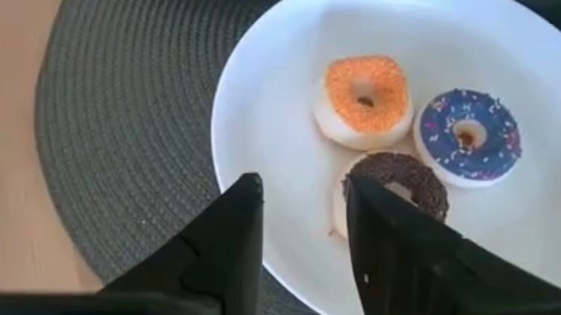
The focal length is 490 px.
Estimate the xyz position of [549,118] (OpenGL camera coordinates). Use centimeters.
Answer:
(13.8, 2.0, -25.1)

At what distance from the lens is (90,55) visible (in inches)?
10.50

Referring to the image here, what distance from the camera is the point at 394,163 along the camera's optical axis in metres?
0.22

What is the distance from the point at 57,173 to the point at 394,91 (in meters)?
0.17

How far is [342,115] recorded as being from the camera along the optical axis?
22.6 centimetres

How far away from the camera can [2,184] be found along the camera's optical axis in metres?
0.23

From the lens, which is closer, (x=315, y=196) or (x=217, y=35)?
(x=315, y=196)

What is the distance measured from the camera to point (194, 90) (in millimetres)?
260

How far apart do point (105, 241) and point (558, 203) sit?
213mm

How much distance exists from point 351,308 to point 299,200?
5.4 cm

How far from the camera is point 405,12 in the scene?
27.8 centimetres

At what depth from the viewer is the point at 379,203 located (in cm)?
9.0

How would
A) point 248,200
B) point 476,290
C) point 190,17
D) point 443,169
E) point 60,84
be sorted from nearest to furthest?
point 476,290 < point 248,200 < point 443,169 < point 60,84 < point 190,17

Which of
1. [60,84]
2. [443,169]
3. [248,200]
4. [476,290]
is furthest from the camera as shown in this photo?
[60,84]

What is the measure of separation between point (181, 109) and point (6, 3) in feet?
0.44

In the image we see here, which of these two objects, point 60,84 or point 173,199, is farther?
point 60,84

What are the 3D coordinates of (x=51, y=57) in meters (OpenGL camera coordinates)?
(-0.130, 0.057, -0.266)

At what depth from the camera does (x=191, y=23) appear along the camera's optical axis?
0.915 ft

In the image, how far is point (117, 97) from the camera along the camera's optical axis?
0.26 m

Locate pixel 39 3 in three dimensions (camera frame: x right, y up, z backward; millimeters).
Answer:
(-147, 93, -282)

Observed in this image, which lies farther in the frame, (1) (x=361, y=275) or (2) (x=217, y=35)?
(2) (x=217, y=35)

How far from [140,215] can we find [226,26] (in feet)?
0.40

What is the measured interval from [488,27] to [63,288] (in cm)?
25.5
